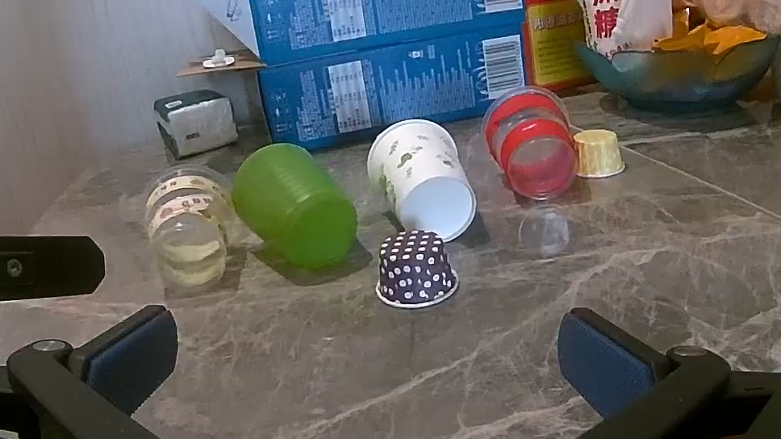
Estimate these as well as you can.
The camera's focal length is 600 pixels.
If a crop box centered on the yellow cup located at (599, 152) were slid until it was centered on the dark dotted cup located at (415, 269), would it slide right or left? -> left
Suppose a gust pushed the dark dotted cup located at (415, 269) rightward in the camera's view. Would that bring it nearer to the yellow cup located at (599, 152) side to side? -> yes
To slide the bowl located at (674, 71) to the horizontal centre of the photo, which way should it move, left or right? -> left
For the slowest grab of the bowl located at (674, 71), should the gripper parked at the right or left edge of the picture be used? -> left
